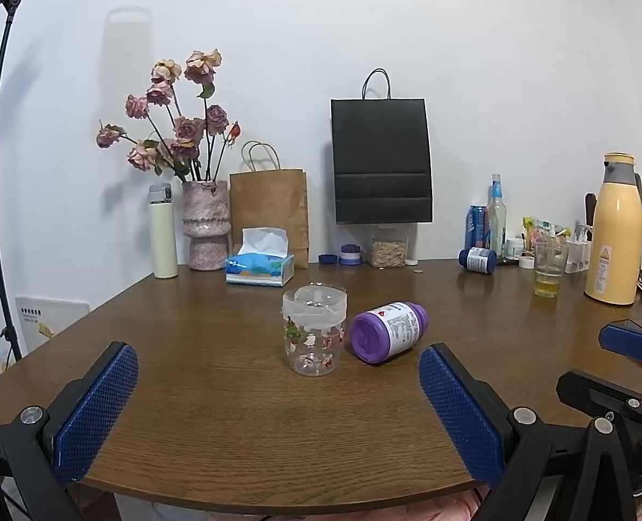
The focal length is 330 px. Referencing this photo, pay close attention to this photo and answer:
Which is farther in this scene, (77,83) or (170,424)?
(77,83)

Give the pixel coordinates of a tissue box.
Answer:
[261,269]

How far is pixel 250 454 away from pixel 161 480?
0.08 metres

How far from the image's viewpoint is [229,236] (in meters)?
0.89

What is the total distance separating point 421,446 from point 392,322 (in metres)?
0.16

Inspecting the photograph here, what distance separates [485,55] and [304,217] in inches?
32.75

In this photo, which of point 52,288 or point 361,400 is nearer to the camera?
point 361,400

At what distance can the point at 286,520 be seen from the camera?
282 mm

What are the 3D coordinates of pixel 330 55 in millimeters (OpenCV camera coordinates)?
(44, -598, 845)

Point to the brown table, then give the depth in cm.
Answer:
[226,423], 27.1 cm

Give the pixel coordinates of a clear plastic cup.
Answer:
[315, 336]

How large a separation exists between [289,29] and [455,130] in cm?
58.6

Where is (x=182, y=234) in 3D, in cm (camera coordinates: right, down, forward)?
(-40.2, -7.6, 91.1)

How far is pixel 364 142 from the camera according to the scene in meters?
0.80

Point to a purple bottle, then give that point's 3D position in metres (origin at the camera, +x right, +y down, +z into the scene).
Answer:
(388,331), at (0.078, 0.080, 0.369)

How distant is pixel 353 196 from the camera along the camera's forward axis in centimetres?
82.2

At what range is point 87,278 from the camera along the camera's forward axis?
0.94 meters

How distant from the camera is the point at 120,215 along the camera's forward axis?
904 mm

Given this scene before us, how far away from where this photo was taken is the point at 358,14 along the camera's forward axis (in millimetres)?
818

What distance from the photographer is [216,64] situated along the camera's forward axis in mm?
590

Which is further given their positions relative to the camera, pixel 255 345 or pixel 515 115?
pixel 515 115
